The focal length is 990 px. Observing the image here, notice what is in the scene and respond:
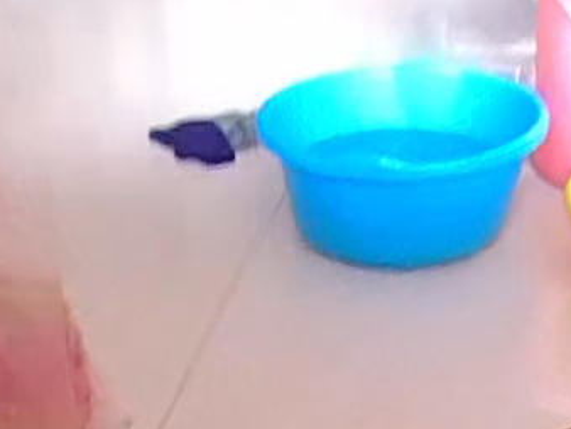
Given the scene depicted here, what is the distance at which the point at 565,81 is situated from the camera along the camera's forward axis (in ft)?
4.109

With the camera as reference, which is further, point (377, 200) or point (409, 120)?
point (409, 120)

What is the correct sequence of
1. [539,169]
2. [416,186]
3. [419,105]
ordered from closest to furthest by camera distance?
[416,186] → [539,169] → [419,105]

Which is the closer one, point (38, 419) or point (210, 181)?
point (38, 419)

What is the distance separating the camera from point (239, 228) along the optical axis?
63.14 inches

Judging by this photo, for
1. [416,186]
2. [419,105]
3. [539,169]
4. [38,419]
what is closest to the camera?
[38,419]

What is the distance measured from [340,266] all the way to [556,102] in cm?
34.7

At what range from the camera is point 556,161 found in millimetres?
1285

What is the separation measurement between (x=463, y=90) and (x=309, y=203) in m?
0.393

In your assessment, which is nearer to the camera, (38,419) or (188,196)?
(38,419)

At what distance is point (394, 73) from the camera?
4.583ft

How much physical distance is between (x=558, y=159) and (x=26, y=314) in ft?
3.384

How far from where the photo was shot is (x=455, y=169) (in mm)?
1115

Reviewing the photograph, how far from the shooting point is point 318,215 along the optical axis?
1.152m

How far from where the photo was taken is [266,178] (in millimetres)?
1601

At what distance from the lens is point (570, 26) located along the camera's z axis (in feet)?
4.130

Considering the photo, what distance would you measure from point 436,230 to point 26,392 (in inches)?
33.92

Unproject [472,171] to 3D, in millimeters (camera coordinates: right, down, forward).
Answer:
(211, -48, 1123)

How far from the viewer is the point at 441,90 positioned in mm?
1425

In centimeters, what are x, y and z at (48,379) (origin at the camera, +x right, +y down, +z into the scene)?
(-8.6, 6.0, 36.1)

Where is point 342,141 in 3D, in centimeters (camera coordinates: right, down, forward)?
(7.8, -9.9, 136.3)

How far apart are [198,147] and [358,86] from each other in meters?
0.320
